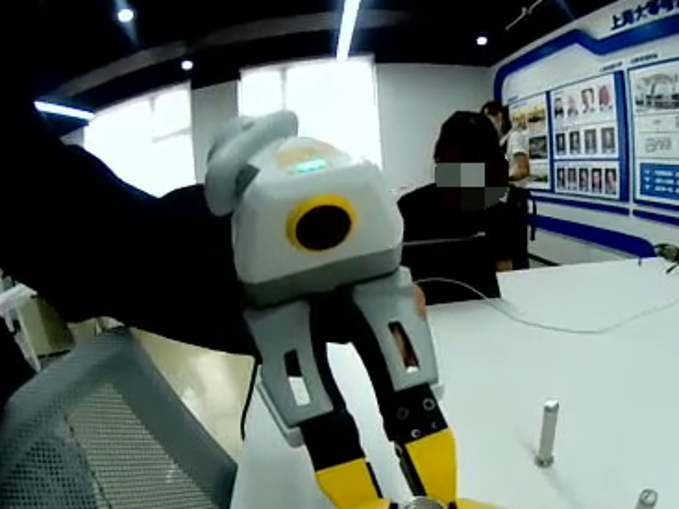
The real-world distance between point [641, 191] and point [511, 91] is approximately 2.35 m.
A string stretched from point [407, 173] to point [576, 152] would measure 2.13 m.
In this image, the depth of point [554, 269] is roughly 0.82 m.
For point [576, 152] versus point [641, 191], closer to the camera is point [641, 191].
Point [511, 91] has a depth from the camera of 4.01 m.
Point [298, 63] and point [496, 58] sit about 2.44 m from each other.
